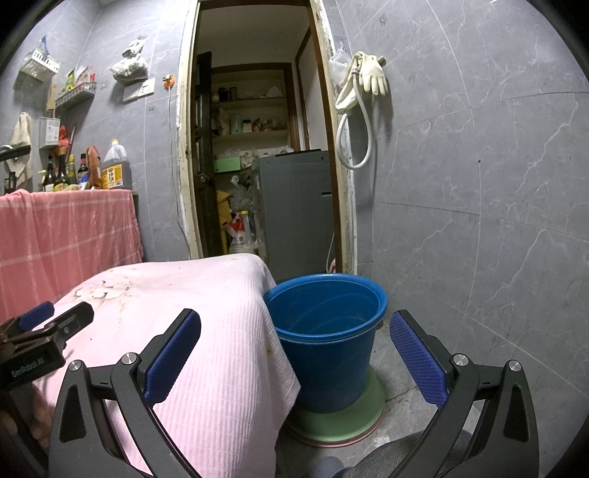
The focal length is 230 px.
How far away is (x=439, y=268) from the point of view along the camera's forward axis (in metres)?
0.630

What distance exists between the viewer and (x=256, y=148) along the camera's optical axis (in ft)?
6.843

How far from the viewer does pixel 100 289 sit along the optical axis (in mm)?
330

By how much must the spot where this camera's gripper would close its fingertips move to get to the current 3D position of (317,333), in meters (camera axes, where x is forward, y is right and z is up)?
(0.469, 0.069, -0.209)

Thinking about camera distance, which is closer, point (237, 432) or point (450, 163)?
point (237, 432)

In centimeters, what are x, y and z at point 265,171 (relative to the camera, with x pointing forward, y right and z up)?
(126.2, -15.2, 42.6)

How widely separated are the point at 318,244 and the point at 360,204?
479mm

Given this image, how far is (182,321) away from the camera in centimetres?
9.4

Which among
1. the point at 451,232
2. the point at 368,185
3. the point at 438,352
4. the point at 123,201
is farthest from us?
the point at 368,185

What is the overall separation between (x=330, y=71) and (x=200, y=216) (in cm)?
94.7

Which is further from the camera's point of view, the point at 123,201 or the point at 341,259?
the point at 341,259

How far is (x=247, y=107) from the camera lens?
1.963 meters

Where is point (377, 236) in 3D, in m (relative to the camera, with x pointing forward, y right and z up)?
(1.014, 0.402, 0.043)

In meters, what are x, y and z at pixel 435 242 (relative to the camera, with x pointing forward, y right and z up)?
(0.639, 0.471, 0.010)

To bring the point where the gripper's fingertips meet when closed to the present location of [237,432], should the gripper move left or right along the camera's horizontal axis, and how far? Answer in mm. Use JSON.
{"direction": "left", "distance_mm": 51}

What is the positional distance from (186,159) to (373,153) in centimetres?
83.1

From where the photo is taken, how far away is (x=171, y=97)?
751 millimetres

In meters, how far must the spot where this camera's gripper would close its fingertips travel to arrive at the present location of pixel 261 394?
0.160

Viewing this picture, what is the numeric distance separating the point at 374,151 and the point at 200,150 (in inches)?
52.01

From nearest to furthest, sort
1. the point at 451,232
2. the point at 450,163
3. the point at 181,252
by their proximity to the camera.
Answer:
the point at 450,163
the point at 451,232
the point at 181,252

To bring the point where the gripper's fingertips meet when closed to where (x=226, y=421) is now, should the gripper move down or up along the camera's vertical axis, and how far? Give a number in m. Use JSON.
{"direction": "down", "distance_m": 0.121}

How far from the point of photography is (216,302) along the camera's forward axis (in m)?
0.293

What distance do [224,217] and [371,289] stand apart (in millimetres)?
1571

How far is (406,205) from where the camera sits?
767mm

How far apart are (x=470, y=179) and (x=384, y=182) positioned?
1.496ft

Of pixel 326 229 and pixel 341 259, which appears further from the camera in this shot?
pixel 326 229

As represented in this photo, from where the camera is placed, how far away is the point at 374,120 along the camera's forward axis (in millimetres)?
850
